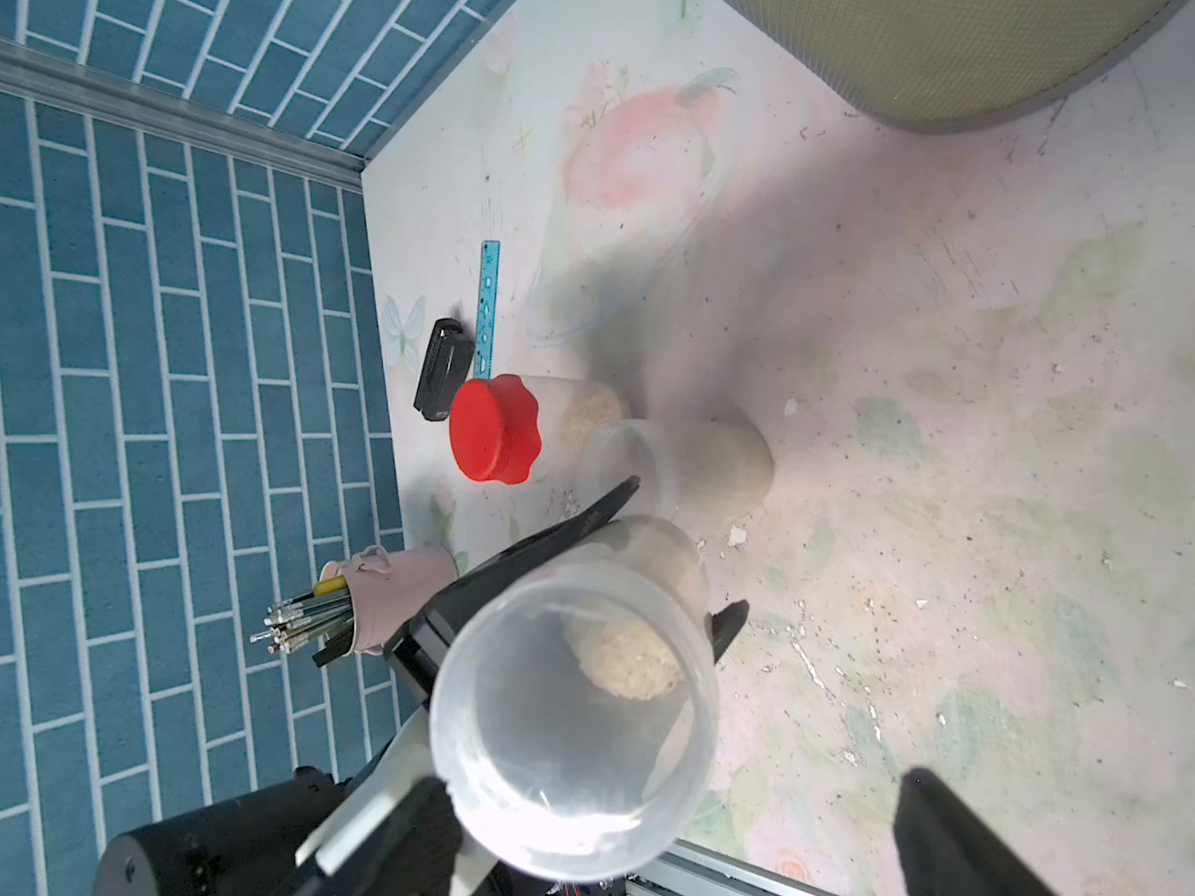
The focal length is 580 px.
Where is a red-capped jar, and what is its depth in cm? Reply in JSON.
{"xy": [525, 423], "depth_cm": 38.6}
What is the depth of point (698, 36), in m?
0.415
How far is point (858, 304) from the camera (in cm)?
35.1
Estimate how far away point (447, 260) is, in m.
0.647
